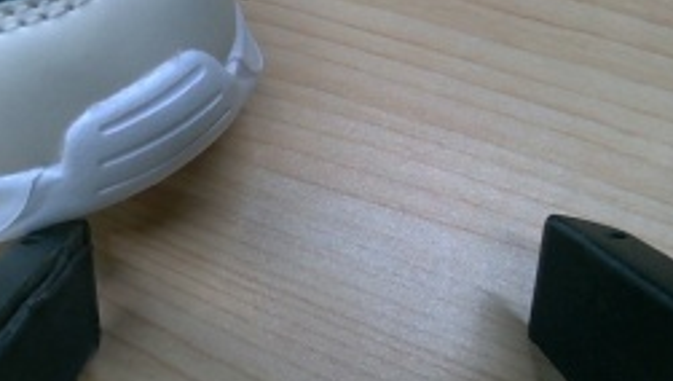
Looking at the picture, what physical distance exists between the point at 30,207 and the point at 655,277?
77mm

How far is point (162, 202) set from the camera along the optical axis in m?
0.11

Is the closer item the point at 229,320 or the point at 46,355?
the point at 46,355

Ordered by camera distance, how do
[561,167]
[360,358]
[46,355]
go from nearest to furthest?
[46,355], [360,358], [561,167]

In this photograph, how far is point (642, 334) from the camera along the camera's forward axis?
72 mm

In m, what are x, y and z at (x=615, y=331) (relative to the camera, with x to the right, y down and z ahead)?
(0.035, 0.018, 0.077)

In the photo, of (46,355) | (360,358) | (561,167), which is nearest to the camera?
(46,355)

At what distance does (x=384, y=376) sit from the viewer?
0.10 metres

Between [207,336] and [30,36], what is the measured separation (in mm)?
57

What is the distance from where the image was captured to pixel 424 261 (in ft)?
0.37

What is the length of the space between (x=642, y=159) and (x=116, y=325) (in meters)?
0.11

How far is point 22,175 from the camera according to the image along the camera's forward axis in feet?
0.26

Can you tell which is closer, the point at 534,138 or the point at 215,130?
the point at 215,130

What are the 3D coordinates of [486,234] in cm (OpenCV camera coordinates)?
(2.9, 0.9, 11.7)

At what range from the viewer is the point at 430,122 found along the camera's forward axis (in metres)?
0.13

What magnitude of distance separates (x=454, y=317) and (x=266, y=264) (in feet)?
0.12

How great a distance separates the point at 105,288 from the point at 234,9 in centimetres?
5.5

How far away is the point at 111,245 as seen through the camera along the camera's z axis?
0.350 feet

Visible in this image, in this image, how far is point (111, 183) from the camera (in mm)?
77

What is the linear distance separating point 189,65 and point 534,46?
9.2cm

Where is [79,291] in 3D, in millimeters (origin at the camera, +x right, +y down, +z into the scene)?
(-35, 14, 75)

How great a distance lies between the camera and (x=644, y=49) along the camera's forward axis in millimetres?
147

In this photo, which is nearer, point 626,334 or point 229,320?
point 626,334
